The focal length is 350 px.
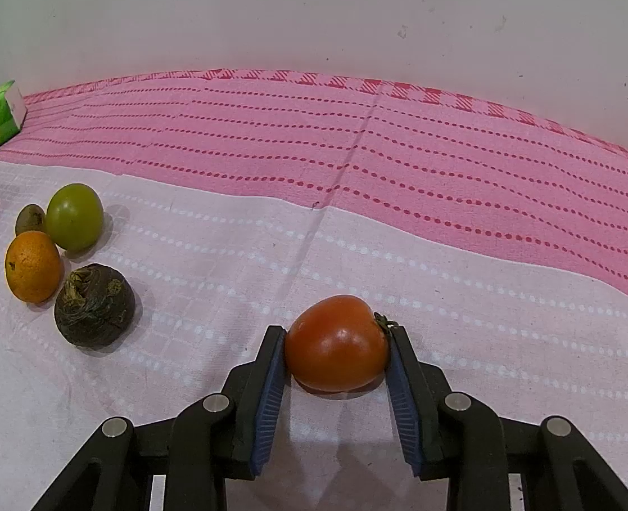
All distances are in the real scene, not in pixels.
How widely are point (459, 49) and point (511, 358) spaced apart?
21.9 centimetres

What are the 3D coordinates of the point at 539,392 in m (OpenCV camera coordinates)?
(0.084, 0.053, 0.104)

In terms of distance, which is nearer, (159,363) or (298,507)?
(298,507)

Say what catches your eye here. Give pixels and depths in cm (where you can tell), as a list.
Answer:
- dark wrinkled ball [94, 305]: 11.6 cm
- green fruit [74, 216]: 14.4 cm
- red-orange tomato [337, 343]: 10.2 cm
- small brownish fruit [29, 219]

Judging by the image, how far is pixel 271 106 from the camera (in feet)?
0.769

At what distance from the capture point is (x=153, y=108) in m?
0.255

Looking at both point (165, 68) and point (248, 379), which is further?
point (165, 68)

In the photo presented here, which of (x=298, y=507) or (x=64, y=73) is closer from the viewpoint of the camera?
(x=298, y=507)

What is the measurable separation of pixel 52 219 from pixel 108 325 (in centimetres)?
7.4

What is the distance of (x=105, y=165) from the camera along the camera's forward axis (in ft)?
0.694

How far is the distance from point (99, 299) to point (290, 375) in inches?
3.16

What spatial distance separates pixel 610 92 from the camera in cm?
17.5

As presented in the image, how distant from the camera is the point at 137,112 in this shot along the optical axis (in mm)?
255

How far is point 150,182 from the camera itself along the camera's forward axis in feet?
0.632

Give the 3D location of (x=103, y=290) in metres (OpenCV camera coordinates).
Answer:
(-0.085, 0.014, 0.121)

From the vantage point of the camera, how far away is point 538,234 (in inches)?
5.92

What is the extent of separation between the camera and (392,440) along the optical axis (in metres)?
0.101

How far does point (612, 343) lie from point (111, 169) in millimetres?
308
